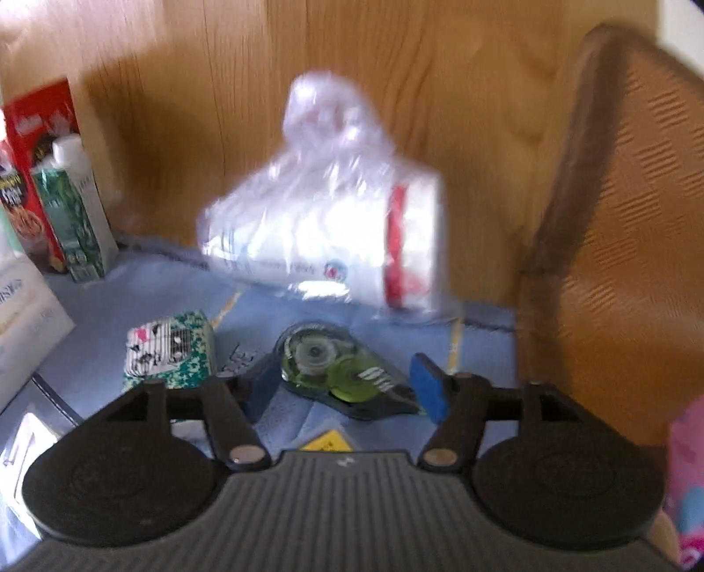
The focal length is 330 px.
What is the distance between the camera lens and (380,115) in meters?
0.214

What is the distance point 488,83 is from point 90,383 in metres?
0.330

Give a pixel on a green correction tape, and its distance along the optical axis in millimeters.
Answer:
[317, 357], 165 millimeters

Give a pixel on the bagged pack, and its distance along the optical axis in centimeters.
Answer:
[325,237], 17.7 centimeters

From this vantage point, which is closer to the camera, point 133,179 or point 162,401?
point 162,401

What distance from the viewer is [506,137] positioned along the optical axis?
0.201 m

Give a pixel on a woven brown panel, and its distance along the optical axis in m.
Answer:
(616, 219), 0.167 m

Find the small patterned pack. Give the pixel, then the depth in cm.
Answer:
(172,352), 15.2 cm

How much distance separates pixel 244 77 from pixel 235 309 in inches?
7.16

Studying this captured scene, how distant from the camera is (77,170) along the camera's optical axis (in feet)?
0.612

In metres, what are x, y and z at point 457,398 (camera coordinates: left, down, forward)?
(-0.028, 0.030, 0.076)

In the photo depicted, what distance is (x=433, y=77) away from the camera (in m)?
0.187

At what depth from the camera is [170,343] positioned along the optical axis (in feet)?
0.514

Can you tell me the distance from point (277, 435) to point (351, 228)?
11.3 cm

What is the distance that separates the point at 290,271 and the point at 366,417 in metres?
0.094

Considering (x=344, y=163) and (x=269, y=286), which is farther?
(x=269, y=286)

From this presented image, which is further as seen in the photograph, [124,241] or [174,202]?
[174,202]

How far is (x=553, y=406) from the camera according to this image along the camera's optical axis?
0.071 m

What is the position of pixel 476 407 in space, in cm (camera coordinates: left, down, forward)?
(-3.2, 3.1, 7.1)

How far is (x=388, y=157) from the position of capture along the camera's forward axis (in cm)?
16.8

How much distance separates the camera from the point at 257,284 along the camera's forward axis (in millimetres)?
210
